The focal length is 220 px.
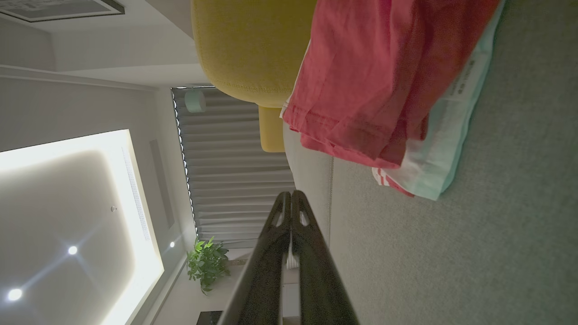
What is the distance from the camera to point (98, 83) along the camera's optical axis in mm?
2279

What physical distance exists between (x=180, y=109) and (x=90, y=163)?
181.4cm

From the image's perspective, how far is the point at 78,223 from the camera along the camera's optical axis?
6.687 ft

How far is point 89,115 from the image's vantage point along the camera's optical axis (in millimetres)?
2257

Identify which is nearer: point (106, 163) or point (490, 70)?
point (490, 70)

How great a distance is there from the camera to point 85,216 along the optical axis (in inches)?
83.59

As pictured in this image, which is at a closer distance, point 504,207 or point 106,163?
point 504,207

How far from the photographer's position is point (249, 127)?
3813mm

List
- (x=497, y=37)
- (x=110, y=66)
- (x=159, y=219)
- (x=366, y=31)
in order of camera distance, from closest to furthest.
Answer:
(x=497, y=37)
(x=366, y=31)
(x=110, y=66)
(x=159, y=219)

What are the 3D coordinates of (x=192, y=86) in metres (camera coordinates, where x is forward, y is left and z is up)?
(3.422, 1.506, 1.450)

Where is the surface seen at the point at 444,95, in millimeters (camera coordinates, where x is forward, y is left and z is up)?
(127, -90, 50)

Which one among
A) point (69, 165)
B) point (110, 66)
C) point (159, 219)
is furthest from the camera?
point (159, 219)

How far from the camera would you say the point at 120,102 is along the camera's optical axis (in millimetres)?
2757

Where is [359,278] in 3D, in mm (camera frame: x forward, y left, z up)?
(290, -91, -129)

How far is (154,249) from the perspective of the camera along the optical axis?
10.314ft

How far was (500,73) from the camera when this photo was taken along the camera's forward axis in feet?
0.352

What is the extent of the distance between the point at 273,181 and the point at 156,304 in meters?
2.593

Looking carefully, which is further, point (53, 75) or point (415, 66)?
point (53, 75)

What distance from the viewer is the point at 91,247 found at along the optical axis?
7.032ft

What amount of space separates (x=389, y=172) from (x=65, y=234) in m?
2.709

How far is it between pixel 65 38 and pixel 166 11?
159.0cm

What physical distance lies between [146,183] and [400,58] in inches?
149.60

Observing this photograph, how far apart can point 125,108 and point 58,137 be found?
1.081m
